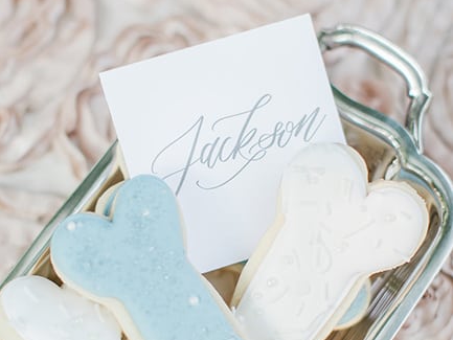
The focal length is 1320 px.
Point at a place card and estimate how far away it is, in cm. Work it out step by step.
Pixel: (224, 128)
Edges: (188, 253), (303, 15)
Size in pixels = √((303 − 188)² + (253 − 15)²) = 264 px
True size ≈ 9.7 cm
Depth = focal length × true size ÷ size in pixels = 1320 × 9.7 ÷ 264 = 48.5 cm
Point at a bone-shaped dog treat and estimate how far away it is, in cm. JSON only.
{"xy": [177, 326], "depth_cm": 42.5}
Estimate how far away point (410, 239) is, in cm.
44.8
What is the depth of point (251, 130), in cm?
48.2
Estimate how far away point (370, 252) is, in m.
0.446
